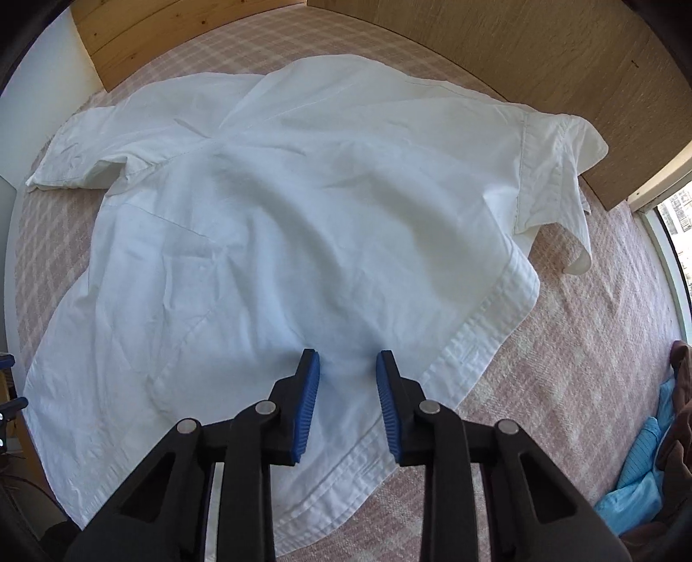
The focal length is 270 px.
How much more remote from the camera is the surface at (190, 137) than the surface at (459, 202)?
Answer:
Around 2.2 centimetres.
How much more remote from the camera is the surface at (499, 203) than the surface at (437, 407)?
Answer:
Around 6.7 centimetres.
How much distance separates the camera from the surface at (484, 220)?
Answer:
Around 13.1 centimetres.
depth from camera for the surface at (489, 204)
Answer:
Around 13.7 centimetres.
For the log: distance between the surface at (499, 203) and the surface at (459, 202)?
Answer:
Around 3.3 centimetres.
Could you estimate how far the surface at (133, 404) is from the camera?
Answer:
Around 11.1 centimetres.
